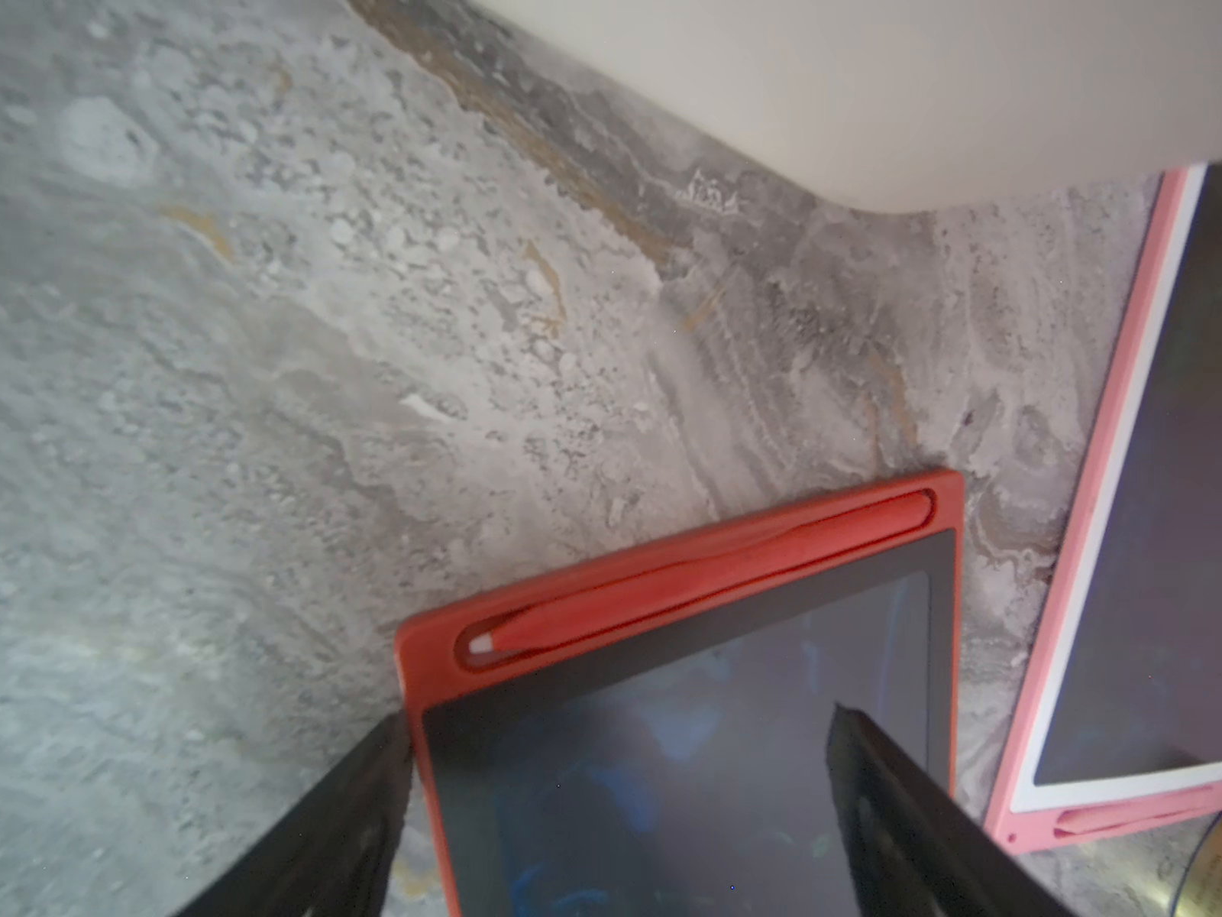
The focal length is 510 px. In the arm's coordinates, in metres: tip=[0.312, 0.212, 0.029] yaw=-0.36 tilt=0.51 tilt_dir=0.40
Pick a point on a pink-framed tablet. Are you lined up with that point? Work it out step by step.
Pink-framed tablet: pixel (1220, 441)
Spot straight below the gripper: (596, 701)
Error right in the picture ≈ 0.241 m
Error up in the picture ≈ 0.044 m
Picture right, in the arm's axes = (cos(yaw), sin(yaw)) = (cos(-0.36), sin(-0.36)) = (0.936, -0.352)
Picture up, in the arm's axes = (-sin(yaw), cos(yaw)) = (0.352, 0.936)
Move = error right · picture right + error up · picture up = 0.241 · (0.936, -0.352) + 0.044 · (0.352, 0.936) = (0.241, -0.044) m
New position = tip + move = (0.312, 0.212) + (0.241, -0.044) = (0.553, 0.168) m
Distance to move = √(0.241² + (-0.044)²) = 0.245 m
Lined up (within 0.02 m)? 0.245 ≥ 0.02, so no
